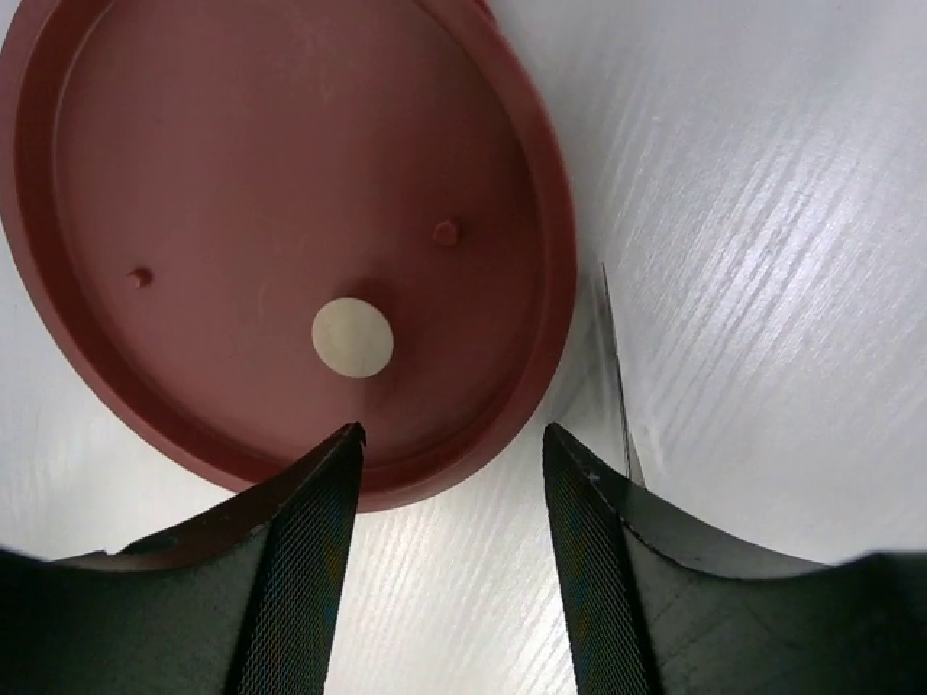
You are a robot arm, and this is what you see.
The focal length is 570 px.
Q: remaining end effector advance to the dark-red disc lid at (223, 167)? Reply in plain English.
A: 3.7 centimeters or so.
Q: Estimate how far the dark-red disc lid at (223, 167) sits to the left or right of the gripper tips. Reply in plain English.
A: Maybe 5.2 centimeters left.
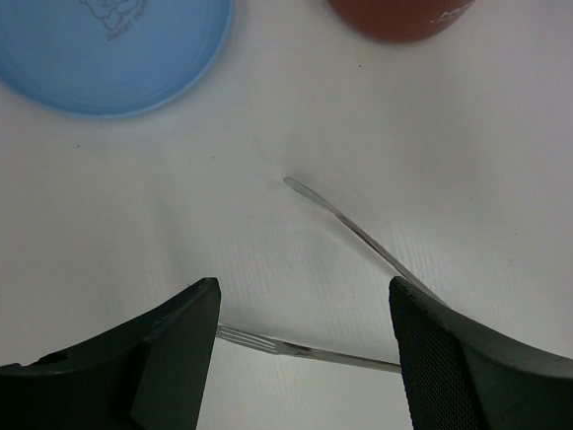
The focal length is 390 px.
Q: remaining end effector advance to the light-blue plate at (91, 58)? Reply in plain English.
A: 21.4 centimeters or so.
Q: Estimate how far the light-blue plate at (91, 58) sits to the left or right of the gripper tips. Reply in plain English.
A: Maybe 16.5 centimeters left.
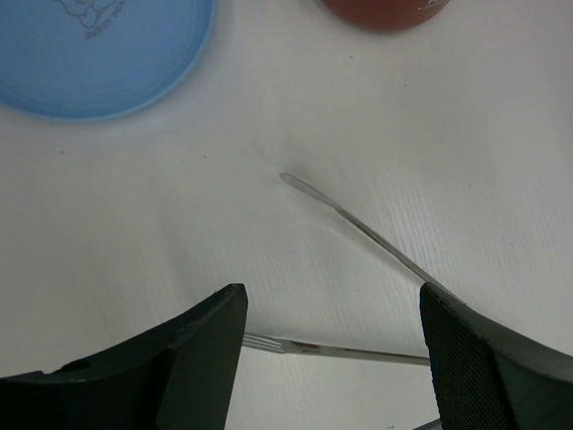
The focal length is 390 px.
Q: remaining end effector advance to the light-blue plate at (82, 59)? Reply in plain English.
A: 20.6 centimeters or so.
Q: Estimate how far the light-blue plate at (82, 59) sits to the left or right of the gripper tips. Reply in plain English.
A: Maybe 18.5 centimeters left.
